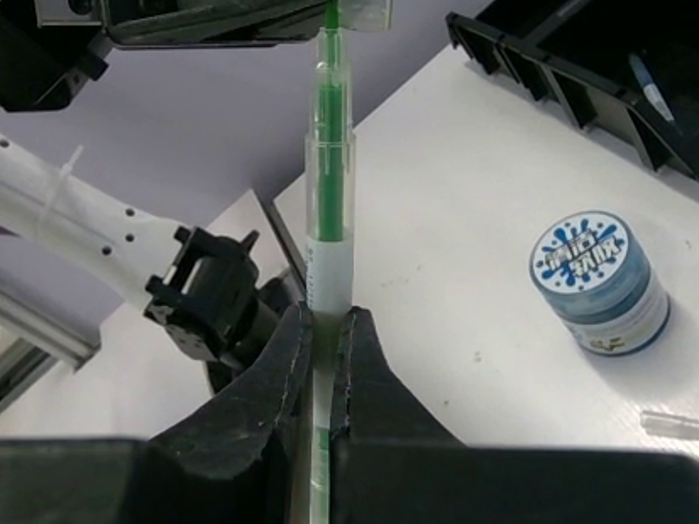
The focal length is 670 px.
the spot at pixel (506, 58) z-depth	58.6 cm
the tin located at (596, 281) z-depth	37.3 cm
the thin green pen located at (330, 159) z-depth	12.5 cm
the spot at pixel (562, 523) z-depth	3.2 cm
the spot at pixel (19, 426) z-depth	85.1 cm
the spot at pixel (58, 305) z-depth	83.7 cm
the spot at pixel (483, 325) camera distance	49.6 cm
viewer distance to the spot at pixel (149, 504)	3.6 cm
